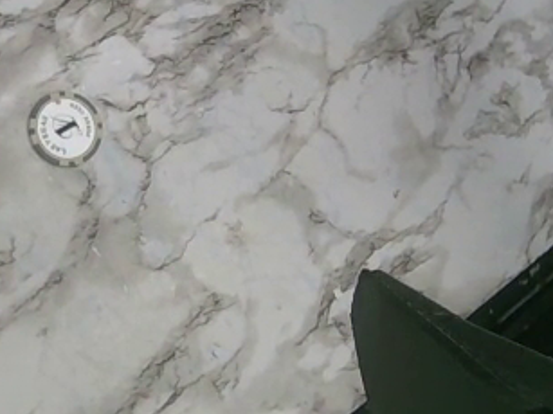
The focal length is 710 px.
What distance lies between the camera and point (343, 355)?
0.46m

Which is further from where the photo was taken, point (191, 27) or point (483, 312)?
point (483, 312)

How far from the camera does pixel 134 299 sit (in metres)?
0.38

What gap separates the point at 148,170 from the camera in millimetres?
391

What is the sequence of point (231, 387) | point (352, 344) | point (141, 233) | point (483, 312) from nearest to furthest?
1. point (141, 233)
2. point (231, 387)
3. point (352, 344)
4. point (483, 312)

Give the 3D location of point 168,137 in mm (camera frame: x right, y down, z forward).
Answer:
(-62, -40, 398)

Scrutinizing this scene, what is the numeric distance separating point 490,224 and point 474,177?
37mm

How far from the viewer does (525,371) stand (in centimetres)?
9.5

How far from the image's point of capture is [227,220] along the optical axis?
16.46 inches

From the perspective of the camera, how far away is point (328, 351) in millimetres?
456

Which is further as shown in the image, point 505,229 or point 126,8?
point 505,229

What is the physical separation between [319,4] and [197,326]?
0.22 metres

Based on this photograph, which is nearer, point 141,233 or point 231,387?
point 141,233

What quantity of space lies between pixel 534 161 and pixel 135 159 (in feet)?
1.10

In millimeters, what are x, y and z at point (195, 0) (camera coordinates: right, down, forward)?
(-48, -122, 413)

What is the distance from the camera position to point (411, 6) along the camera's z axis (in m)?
0.51

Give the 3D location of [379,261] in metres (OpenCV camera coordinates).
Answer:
(0.067, 0.036, 0.483)

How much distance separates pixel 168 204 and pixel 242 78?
9.2 centimetres

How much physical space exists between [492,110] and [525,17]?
0.09 metres

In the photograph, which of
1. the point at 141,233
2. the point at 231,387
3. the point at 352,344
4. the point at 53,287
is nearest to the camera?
the point at 53,287

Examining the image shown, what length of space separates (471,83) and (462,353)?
18.48 inches

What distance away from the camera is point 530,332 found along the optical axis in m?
0.56

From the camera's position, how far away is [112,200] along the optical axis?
14.87 inches
